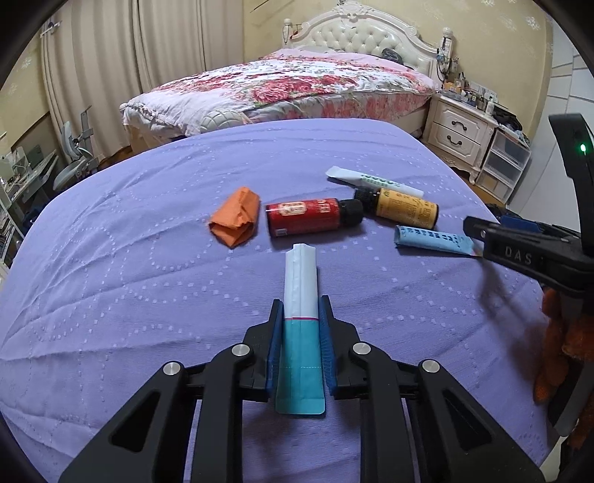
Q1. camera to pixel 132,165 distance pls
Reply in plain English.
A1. It's 26.9 cm away.

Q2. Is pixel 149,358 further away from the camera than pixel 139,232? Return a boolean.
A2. False

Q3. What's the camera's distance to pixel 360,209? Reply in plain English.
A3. It's roughly 16.2 cm from the lens.

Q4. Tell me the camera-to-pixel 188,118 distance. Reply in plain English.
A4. Depth: 41.4 cm.

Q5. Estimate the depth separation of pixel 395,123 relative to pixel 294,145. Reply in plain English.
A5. Around 74.3 cm deeper.

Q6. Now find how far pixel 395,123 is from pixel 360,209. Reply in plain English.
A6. Approximately 115.9 cm.

